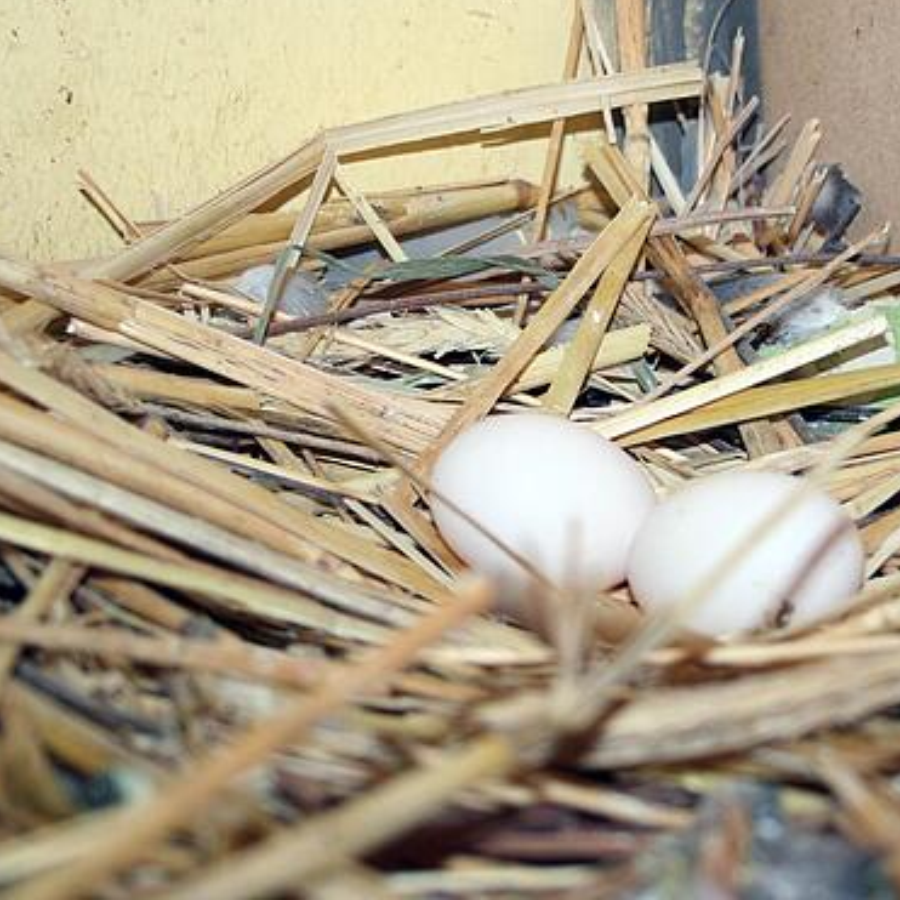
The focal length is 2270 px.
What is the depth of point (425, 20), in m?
0.487
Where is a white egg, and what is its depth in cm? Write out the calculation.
Location: (770, 564)
Edges: (629, 554), (859, 551)
Size in the image = sqrt((859 - 629)^2 + (554 - 551)^2) = 230 px
True size: about 3.7 cm
Distance = focal length * true size / size in the image = 2270 * 3.7 / 230 = 36.5 cm
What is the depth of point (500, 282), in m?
0.467
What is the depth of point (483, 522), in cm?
38.1
